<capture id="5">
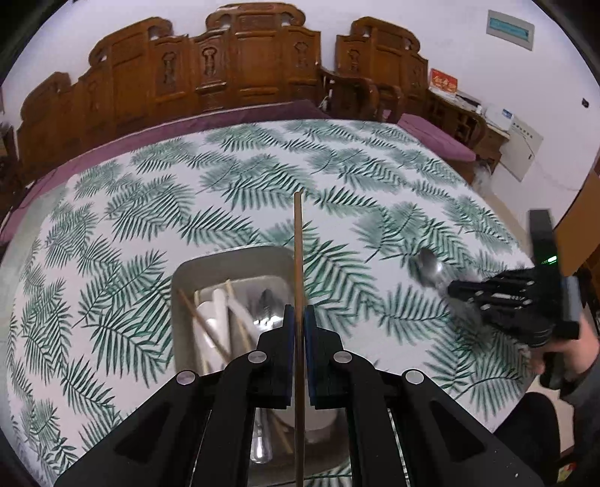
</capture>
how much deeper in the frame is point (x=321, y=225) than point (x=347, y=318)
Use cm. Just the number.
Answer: 8.5
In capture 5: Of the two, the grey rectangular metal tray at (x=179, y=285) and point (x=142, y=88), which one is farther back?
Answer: point (x=142, y=88)
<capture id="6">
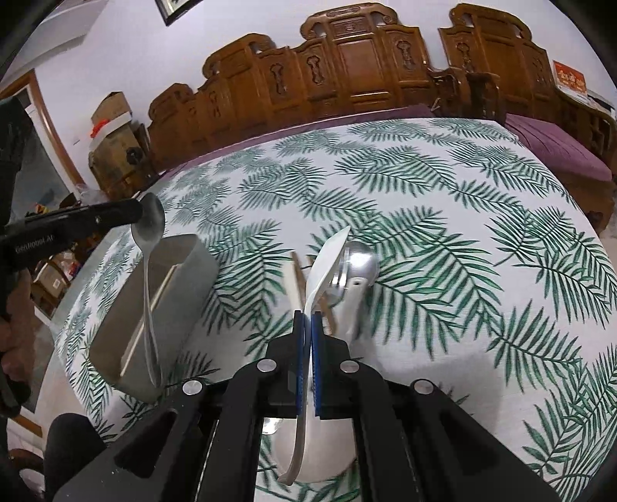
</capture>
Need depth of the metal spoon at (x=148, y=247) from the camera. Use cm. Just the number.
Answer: 15.5
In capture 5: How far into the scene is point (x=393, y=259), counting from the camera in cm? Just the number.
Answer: 29.6
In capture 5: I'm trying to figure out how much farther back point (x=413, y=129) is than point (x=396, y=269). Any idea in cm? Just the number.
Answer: 63.6
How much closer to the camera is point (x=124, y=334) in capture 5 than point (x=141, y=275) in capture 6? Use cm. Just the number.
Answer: 8.5
